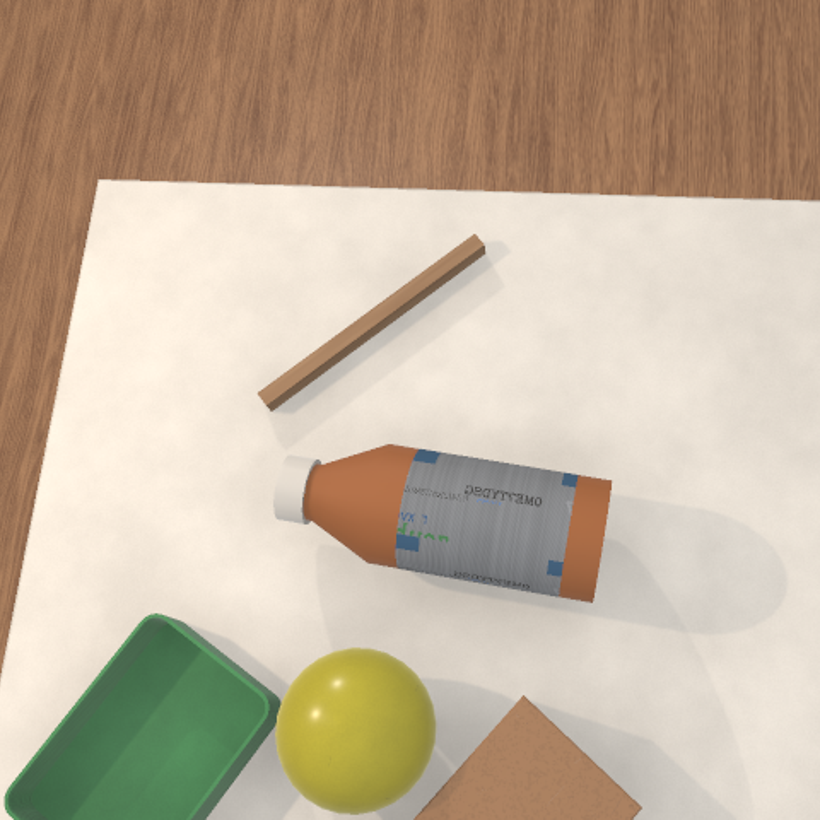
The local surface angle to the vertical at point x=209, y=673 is 90°.
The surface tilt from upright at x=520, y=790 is 90°.
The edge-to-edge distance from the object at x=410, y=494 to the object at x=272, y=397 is 3.8cm.
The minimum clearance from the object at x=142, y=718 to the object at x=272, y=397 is 10.8cm.
